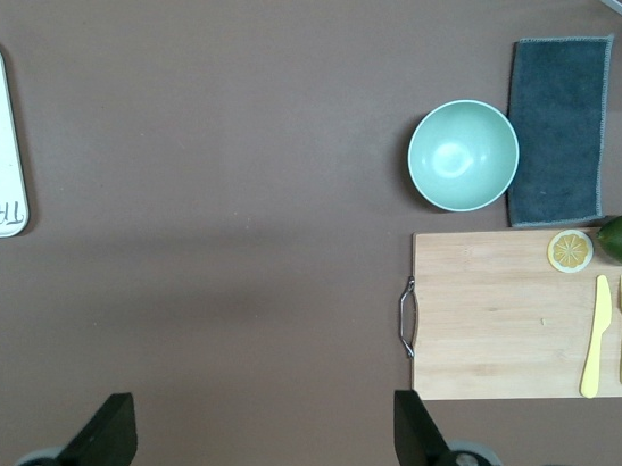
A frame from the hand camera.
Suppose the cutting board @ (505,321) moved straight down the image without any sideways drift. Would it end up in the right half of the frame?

yes

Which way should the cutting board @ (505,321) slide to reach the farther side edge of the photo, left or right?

left

